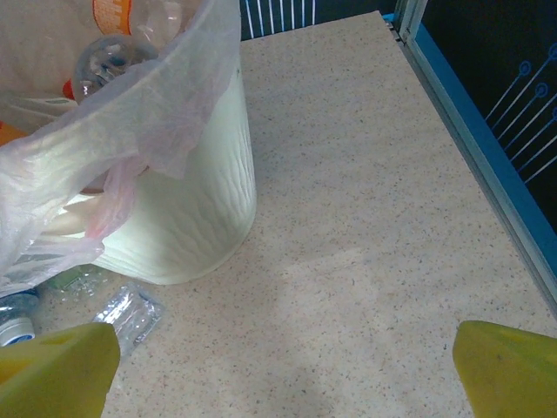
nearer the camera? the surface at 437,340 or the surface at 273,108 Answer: Should be the surface at 437,340.
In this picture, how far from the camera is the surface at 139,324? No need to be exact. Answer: 39cm from the camera.
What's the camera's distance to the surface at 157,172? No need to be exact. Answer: It's roughly 19cm from the lens.
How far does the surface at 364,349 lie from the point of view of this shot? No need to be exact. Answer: Around 37cm.
